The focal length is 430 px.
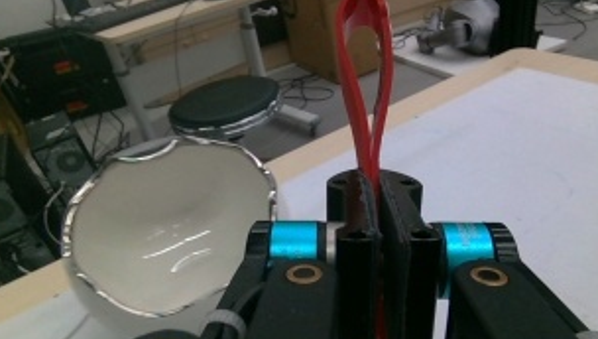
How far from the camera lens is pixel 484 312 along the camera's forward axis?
2.36 inches

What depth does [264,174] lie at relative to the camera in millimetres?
279

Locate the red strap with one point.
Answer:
(364, 77)

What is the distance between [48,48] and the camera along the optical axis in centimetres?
235.1

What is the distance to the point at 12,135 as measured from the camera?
1.58 metres

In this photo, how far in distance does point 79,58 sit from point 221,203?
8.095 ft

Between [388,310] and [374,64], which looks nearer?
[388,310]

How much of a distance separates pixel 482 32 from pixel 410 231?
2.43m

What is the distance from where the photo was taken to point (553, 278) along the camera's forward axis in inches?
10.73

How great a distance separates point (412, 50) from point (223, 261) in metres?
2.46

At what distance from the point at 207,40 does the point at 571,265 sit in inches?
75.09

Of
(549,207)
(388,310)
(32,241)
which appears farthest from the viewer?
(32,241)

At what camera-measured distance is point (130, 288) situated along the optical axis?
26.8 centimetres

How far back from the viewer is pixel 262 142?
77.53 inches

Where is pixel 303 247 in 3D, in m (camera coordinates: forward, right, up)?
(0.082, 0.001, -0.015)

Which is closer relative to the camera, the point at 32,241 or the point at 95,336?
the point at 95,336

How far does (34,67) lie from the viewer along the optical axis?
7.734ft

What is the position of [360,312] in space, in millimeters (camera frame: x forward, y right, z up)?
(78, 12, -27)
